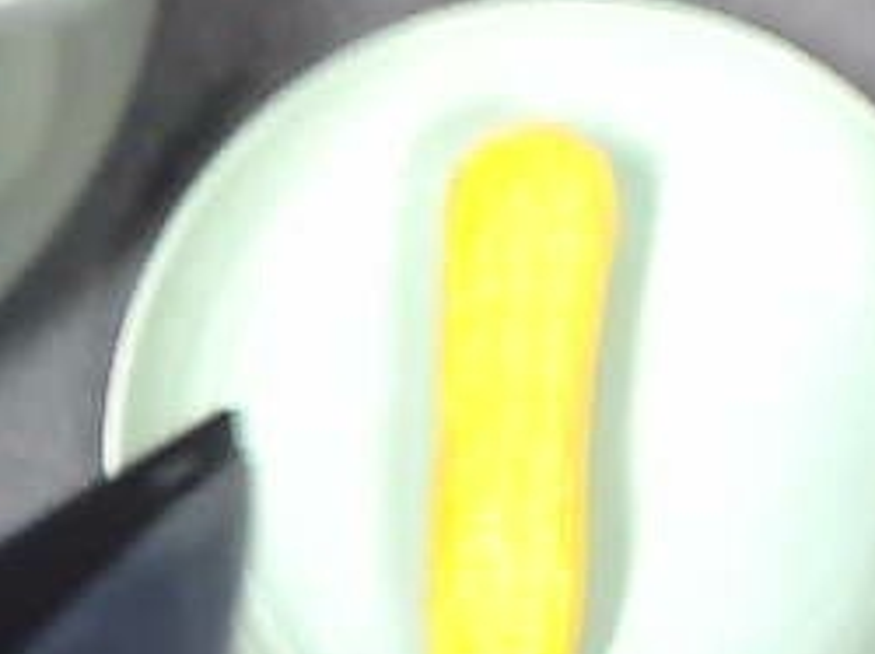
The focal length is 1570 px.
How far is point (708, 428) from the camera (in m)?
0.365
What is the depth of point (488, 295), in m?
0.339
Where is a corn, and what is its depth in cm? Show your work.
Location: (512, 431)
Endpoints: (432, 437), (592, 449)
Size in pixels = sqrt((592 - 432)**2 + (449 - 437)**2) = 160 px
Real size ~ 3.4 cm
Distance = focal length * real size / size in pixels = 1570 * 3.4 / 160 = 33.4 cm
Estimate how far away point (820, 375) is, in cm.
36.9
